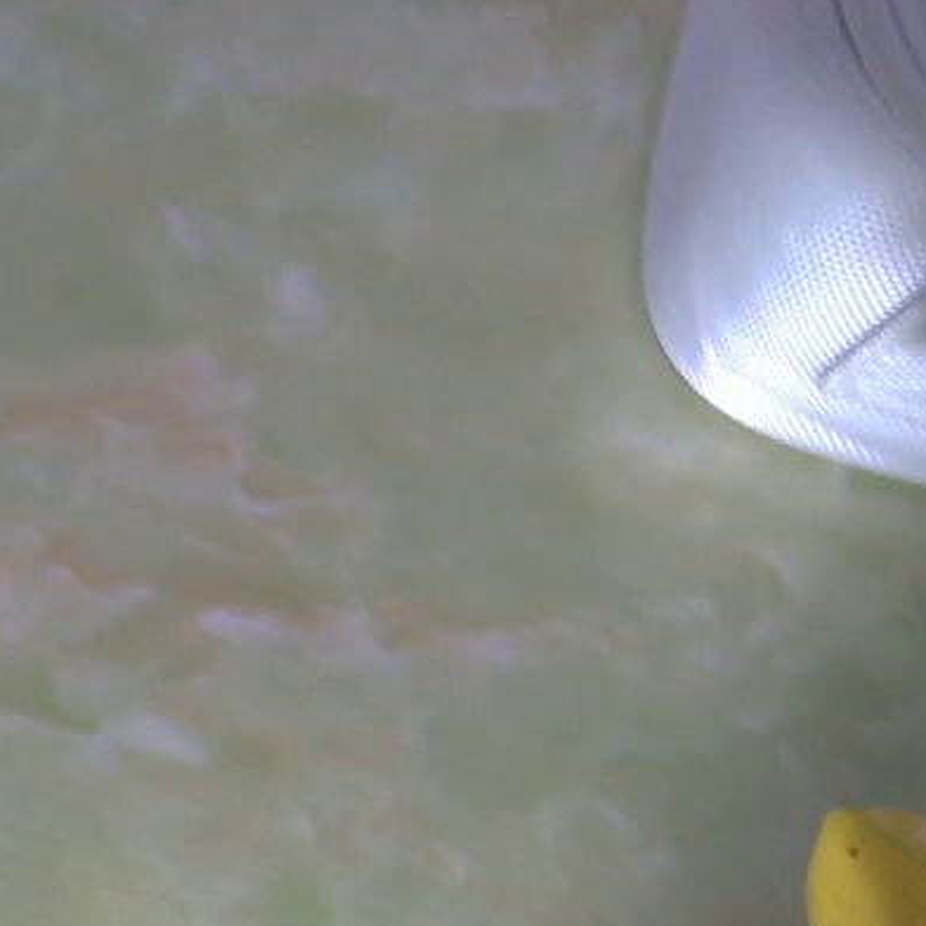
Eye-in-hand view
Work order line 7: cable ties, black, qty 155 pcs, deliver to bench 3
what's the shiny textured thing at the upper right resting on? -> the mottled greenish surface
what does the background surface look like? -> marbled pale green with whitish and orange streaks
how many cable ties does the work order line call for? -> It calls for 155 pcs.
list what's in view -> A shiny silvery-white rounded object with a textured patch and part of a yellow object, on a marbled surface.
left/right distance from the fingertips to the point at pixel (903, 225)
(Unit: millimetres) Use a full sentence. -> In the left-right direction, the point at pixel (903, 225) is displaced from the claw by 75 millimeters right.
